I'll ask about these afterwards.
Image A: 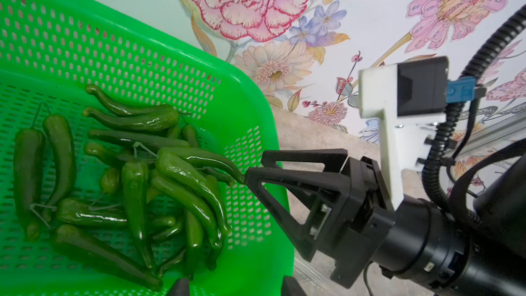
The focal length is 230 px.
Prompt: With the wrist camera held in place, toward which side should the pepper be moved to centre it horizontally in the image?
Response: right

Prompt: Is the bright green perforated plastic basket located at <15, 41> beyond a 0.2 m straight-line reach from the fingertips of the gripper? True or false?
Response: true

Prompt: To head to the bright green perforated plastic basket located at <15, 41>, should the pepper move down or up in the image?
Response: up

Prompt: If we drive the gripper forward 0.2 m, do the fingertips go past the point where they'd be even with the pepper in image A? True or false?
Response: true

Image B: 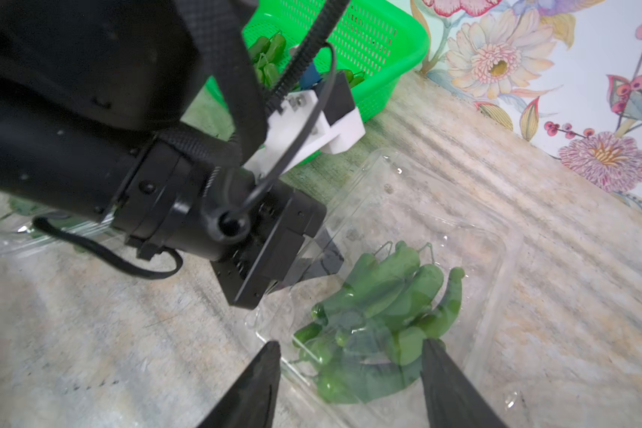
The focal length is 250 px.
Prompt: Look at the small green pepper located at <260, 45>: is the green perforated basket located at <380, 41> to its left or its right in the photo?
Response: right

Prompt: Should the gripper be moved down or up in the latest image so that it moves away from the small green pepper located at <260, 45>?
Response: down

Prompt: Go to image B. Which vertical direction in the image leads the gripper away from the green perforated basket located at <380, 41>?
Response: down

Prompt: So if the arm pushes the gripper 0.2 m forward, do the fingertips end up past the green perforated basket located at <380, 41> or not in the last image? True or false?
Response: false

